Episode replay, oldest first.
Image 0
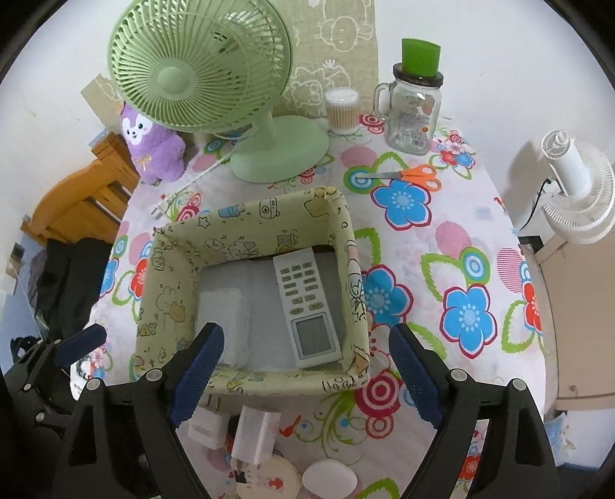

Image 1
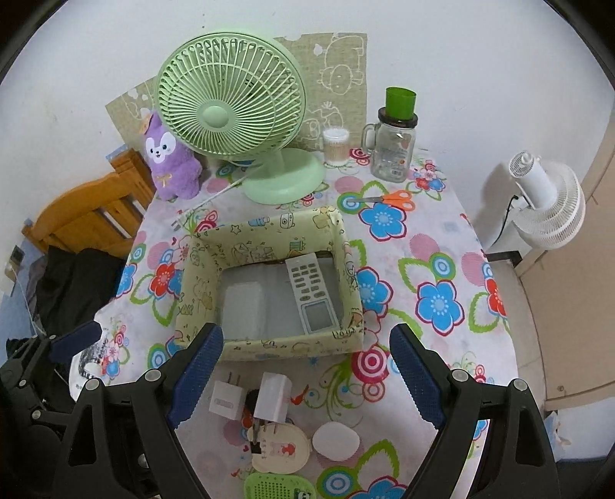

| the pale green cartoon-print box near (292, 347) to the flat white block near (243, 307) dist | 0.11 m |
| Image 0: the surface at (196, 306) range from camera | 0.26 m |
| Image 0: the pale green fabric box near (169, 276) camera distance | 0.22 m |
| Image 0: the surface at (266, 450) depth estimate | 0.17 m |
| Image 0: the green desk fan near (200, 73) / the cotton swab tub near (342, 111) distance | 0.25 m |
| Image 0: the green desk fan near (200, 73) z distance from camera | 0.14 m |
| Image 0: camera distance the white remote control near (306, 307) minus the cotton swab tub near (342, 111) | -0.10 m |
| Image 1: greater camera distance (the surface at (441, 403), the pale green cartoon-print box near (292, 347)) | The pale green cartoon-print box near (292, 347) |
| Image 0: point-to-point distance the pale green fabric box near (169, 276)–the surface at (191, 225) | 0.06 m |
